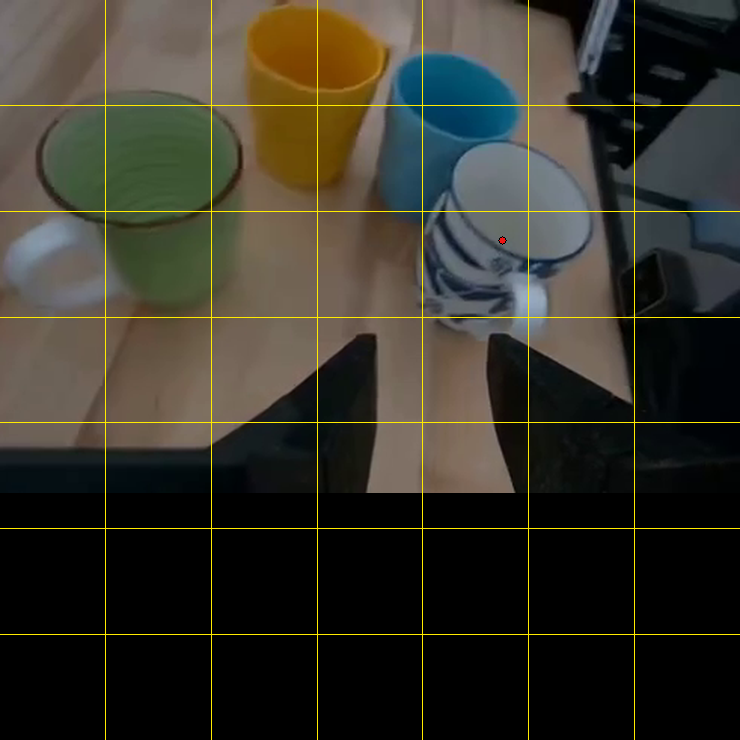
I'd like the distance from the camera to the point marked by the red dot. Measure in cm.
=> Approx. 26.9 cm.
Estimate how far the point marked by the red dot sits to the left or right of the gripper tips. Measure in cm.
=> 4.8 cm right.
